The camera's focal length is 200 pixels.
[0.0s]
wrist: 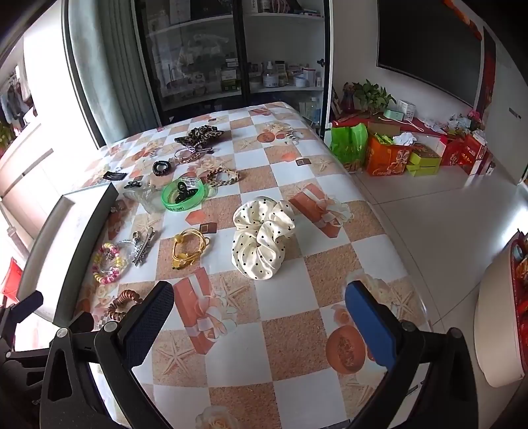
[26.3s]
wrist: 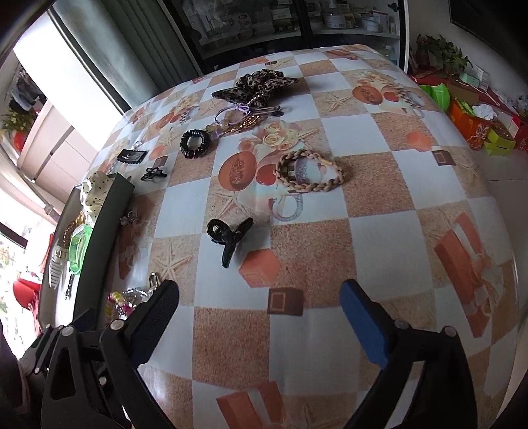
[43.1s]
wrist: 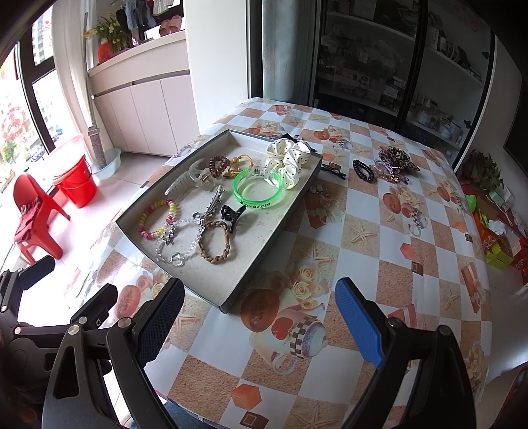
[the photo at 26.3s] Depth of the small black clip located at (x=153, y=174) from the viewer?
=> Roughly 24.3 cm.
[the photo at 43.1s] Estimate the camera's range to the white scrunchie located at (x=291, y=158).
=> About 30.4 cm.
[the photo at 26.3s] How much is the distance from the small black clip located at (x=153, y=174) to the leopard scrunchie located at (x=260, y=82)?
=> Close to 19.0 cm.
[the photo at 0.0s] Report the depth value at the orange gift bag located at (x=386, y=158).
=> It's 108.7 cm away.
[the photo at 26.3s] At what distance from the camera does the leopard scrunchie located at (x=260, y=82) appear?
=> Close to 22.4 cm.
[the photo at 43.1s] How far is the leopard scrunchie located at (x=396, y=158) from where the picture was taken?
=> About 36.2 cm.
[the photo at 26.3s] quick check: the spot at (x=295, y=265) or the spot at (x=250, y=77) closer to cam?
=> The spot at (x=295, y=265).
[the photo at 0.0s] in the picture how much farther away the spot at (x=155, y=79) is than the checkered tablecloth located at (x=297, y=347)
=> About 56.2 cm.
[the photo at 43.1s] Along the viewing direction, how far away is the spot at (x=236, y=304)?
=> The depth is 22.0 cm.
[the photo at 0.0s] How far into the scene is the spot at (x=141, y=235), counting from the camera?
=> 28.1 cm or so.
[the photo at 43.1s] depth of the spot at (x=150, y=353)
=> Roughly 6.6 cm.
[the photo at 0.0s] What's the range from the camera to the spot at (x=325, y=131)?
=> That's 109.5 cm.
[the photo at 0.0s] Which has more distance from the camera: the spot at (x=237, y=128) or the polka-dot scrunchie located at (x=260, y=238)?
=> The more distant is the spot at (x=237, y=128).
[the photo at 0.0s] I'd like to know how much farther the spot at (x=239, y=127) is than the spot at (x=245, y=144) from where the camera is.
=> About 6.8 cm further away.
